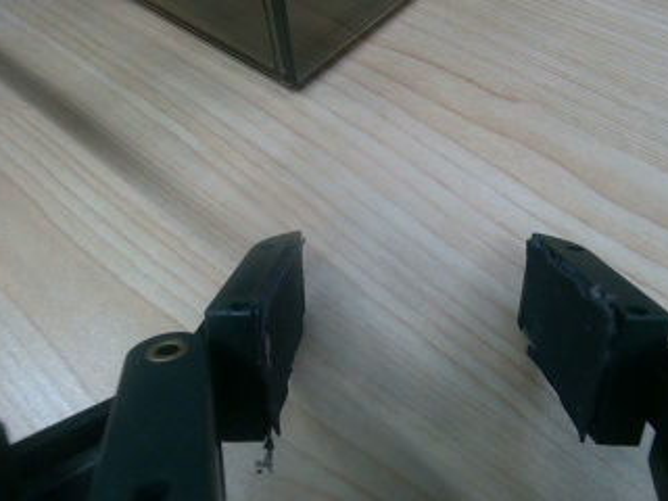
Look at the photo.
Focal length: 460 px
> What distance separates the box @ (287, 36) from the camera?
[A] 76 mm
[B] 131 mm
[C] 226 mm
B
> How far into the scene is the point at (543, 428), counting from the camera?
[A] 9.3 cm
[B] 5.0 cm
A
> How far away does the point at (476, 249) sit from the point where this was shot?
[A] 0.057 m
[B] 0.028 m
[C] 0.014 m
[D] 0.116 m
D
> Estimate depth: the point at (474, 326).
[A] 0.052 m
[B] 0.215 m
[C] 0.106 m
C
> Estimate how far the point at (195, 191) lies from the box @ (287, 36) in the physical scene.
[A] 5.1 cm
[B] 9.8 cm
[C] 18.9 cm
A
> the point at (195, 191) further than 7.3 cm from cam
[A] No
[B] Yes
B
